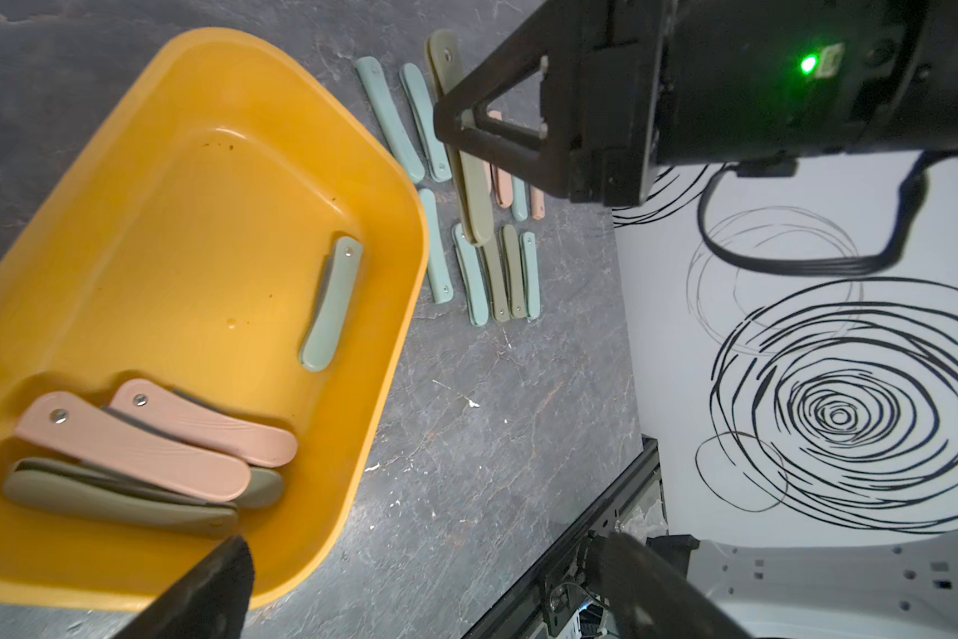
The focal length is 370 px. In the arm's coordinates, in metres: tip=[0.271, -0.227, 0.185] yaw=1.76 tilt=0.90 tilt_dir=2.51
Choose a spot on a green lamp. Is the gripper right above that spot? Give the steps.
Green lamp: at (808, 64)
Spot straight below the gripper: (236, 457)
Error right in the image ~ 0.082 m
Error up in the image ~ 0.125 m
Image right, in the arm's axes = (cos(yaw), sin(yaw)) = (cos(1.76), sin(1.76)) = (-0.188, 0.982)
Image up, in the arm's axes = (-sin(yaw), cos(yaw)) = (-0.982, -0.188)
Move = error right * image right + error up * image up = 0.082 * (-0.188, 0.982) + 0.125 * (-0.982, -0.188) = (-0.138, 0.057) m
Target = tip + move = (0.271, -0.227) + (-0.138, 0.057) = (0.133, -0.170) m
Distance to move = sqrt((-0.138)**2 + 0.057**2) = 0.149 m
Lined up (within 0.02 m)? 0.149 >= 0.02, so no
